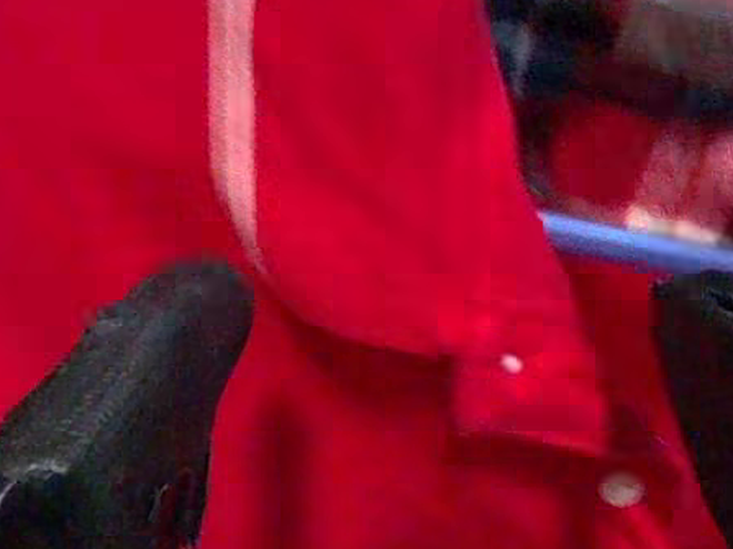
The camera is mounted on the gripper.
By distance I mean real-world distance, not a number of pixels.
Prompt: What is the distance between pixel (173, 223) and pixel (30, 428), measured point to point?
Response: 94 millimeters

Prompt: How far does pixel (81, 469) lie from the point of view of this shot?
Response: 60 millimeters

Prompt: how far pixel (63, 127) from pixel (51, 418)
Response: 108 millimeters

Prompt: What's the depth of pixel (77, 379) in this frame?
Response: 67 millimeters

